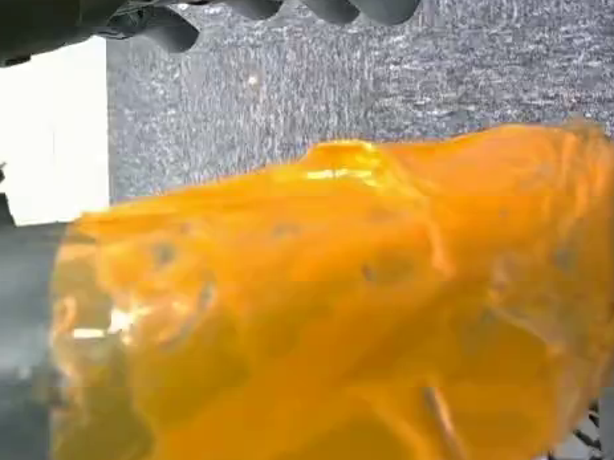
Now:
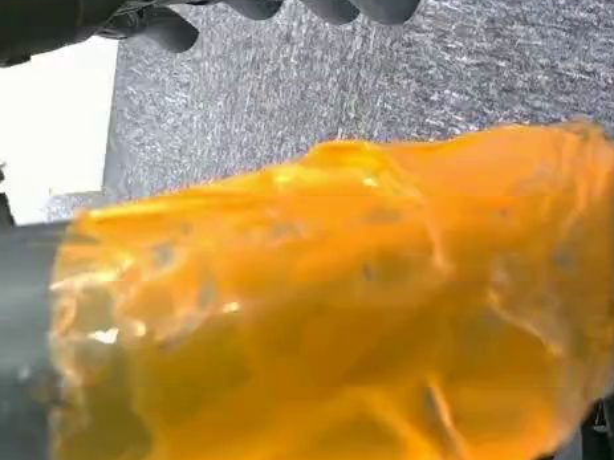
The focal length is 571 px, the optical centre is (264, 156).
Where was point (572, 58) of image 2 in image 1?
[533, 88]
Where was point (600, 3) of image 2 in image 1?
[544, 33]
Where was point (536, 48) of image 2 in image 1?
[498, 86]
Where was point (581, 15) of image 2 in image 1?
[530, 47]
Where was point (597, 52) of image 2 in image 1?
[554, 77]
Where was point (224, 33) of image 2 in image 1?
[208, 140]
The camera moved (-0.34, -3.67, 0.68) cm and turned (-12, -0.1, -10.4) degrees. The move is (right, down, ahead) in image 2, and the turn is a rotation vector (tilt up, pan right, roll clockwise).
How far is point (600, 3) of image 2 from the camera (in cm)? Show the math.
Same point in image 1: (544, 33)
Lens distortion: small
With the camera's turn undone = (544, 33) rotated by (12, 0.1, 10.4) degrees = (592, -41)
Parallax in y = -41 - 3 = -44 px
Pixels from centre = -41 - 156 = -197 px
Depth = (focal length × move down - pixels from centre × move ahead) / parallax = (571 × (-3.67) - (-197) × 0.68) / (-44) = (-2095.57 - (-133.96)) / (-44) = -1961.61 / (-44) = 44.6 cm
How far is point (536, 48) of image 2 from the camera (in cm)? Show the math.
Same point in image 1: (498, 86)
Lens distortion: small
With the camera's turn undone = (498, 86) rotated by (12, 0.1, 10.4) degrees = (529, 7)
Parallax in y = 7 - 48 = -41 px
Pixels from centre = 7 - 156 = -149 px
Depth = (focal length × move down - pixels from centre × move ahead) / parallax = (571 × (-3.67) - (-149) × 0.68) / (-41) = (-2095.57 - (-101.32)) / (-41) = -1994.25 / (-41) = 48.6 cm
